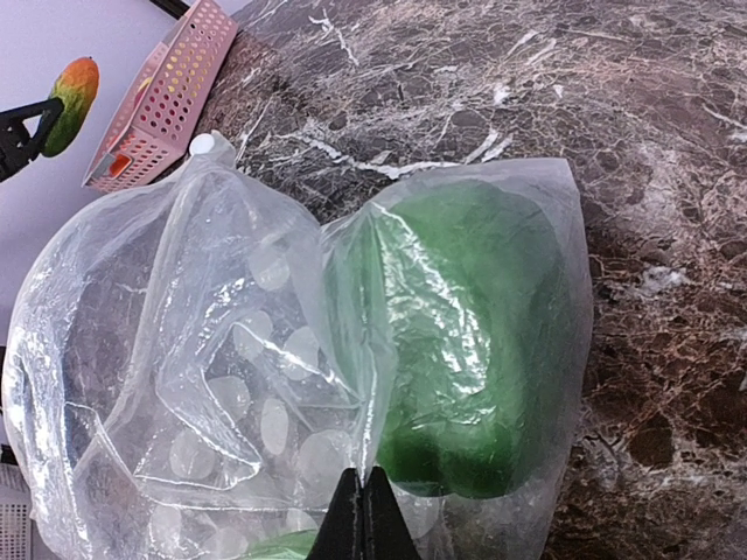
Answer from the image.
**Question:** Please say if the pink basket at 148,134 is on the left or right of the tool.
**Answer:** Left, judging by the image.

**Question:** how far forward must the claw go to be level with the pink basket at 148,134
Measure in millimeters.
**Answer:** 357 millimeters ahead.

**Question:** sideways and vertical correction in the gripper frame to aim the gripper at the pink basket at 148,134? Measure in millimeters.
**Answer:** Go 244 millimeters to the left and 69 millimeters up.

